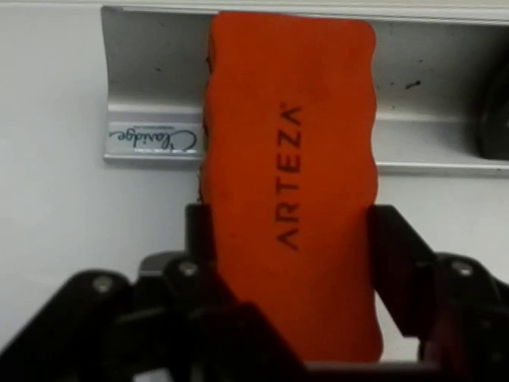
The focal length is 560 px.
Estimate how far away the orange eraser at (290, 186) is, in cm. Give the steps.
Actual size ≈ 5.2 cm
Opposite edges: (201, 189), (376, 185)
Size in pixels = √((376 − 201)² + (189 − 185)²) = 175 px
Depth = focal length × actual size / size in pixels = 560 × 5.2 / 175 = 16.6 cm
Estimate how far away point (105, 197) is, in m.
0.228
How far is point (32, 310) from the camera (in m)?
0.208
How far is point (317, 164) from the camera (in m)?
0.166
